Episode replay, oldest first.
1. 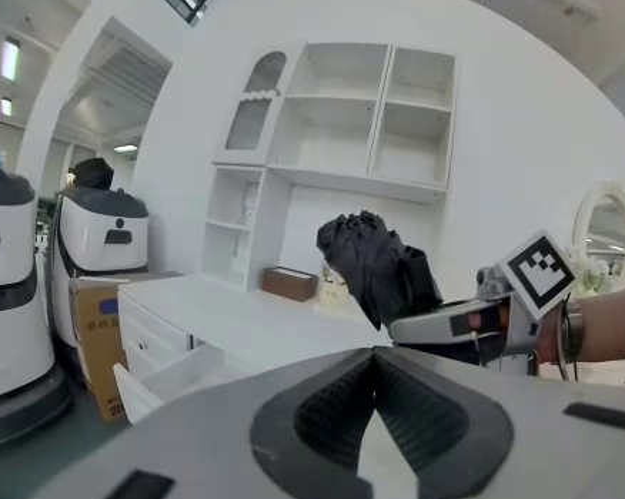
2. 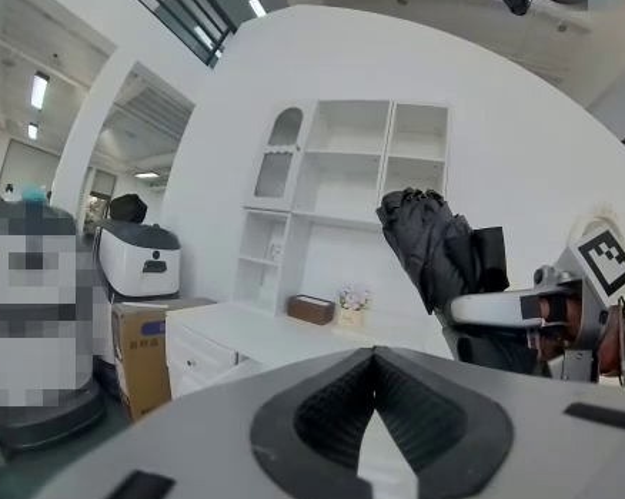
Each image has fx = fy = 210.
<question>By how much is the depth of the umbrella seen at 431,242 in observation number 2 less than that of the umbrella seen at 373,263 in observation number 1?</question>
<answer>1.3 inches</answer>
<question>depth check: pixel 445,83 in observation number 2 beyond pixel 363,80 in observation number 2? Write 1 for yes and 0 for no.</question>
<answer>0</answer>
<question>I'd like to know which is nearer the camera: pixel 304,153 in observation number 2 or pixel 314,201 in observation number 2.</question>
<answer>Pixel 304,153 in observation number 2</answer>
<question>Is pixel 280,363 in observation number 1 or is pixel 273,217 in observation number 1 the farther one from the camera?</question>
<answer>Pixel 273,217 in observation number 1</answer>
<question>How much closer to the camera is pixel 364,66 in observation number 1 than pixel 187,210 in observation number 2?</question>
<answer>36.5 inches</answer>
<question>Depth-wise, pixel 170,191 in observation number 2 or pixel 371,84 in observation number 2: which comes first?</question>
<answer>Pixel 371,84 in observation number 2</answer>
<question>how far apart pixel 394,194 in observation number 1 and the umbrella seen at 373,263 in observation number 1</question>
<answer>28.0 inches</answer>
